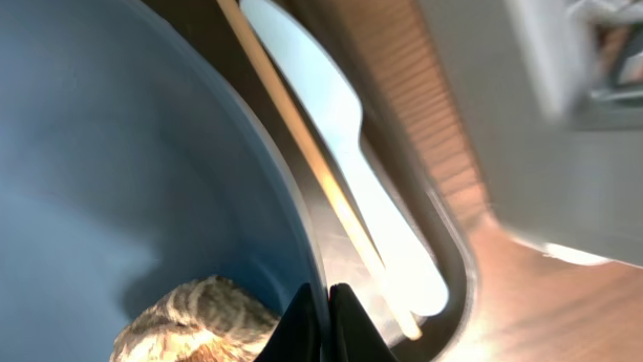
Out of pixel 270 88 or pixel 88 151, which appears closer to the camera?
pixel 88 151

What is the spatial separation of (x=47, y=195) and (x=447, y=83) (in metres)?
0.176

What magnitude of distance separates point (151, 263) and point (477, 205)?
6.02 inches

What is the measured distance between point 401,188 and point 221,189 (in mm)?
89

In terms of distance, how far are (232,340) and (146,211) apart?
0.181 feet

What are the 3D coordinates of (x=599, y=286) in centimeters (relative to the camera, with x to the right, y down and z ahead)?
(15.5, 5.9, 18.7)

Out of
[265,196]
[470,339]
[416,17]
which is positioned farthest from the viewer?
[470,339]

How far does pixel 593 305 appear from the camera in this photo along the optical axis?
0.188 m

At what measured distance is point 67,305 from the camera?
0.453ft

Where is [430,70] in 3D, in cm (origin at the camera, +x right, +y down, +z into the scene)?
(5.2, -5.3, 16.2)

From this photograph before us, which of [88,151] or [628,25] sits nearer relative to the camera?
[88,151]

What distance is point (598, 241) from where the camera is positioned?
0.381 feet

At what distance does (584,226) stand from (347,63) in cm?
11.4

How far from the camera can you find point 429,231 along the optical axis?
0.169 meters

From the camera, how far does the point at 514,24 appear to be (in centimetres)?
11.1

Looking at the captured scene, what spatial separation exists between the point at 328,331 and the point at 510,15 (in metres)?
0.112

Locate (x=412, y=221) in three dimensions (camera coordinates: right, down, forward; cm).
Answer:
(4.5, 2.0, 16.8)

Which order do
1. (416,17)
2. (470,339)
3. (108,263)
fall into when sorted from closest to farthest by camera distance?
(108,263) < (416,17) < (470,339)

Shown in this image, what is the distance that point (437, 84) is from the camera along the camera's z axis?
0.163m

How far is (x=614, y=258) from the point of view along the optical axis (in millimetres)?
113

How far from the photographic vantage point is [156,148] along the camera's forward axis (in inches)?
4.48

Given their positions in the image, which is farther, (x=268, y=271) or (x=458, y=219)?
(x=458, y=219)

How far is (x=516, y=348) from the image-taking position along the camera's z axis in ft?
0.616
